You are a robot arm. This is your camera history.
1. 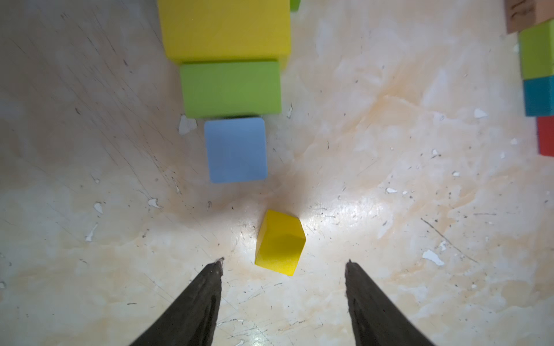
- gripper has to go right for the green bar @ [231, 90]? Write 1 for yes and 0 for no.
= 0
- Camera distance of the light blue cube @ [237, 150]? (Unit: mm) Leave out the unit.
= 100
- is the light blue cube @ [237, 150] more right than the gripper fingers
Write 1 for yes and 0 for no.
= 0
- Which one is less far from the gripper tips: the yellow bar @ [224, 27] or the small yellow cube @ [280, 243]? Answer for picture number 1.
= small yellow cube
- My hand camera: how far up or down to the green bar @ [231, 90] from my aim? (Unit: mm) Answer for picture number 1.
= up 76
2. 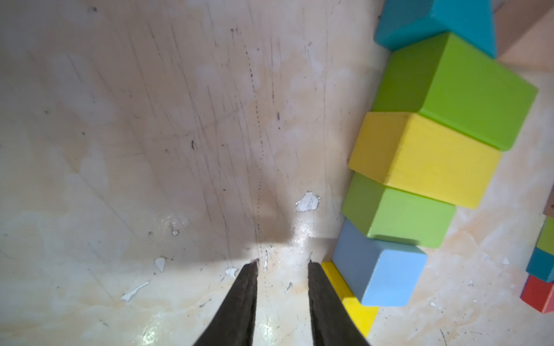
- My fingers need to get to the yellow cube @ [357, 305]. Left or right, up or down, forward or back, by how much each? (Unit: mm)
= right 39, down 16 and back 5
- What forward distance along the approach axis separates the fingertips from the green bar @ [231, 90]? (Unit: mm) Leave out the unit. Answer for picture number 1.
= 41
